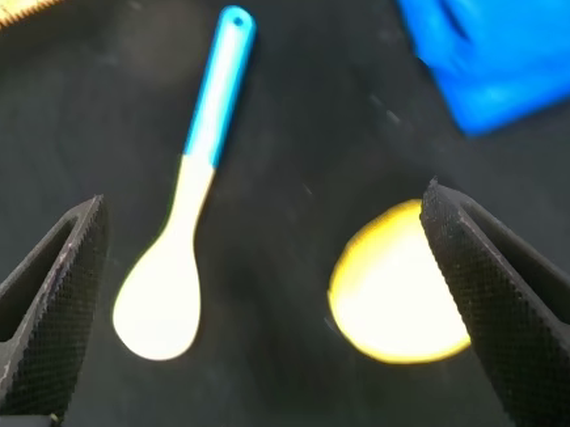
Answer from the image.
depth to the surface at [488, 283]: 97 mm
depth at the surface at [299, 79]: 221 mm
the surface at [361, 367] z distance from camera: 229 mm
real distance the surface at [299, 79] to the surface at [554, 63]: 117 mm
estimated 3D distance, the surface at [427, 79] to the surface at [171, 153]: 140 mm
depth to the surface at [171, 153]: 216 mm
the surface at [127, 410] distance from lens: 209 mm
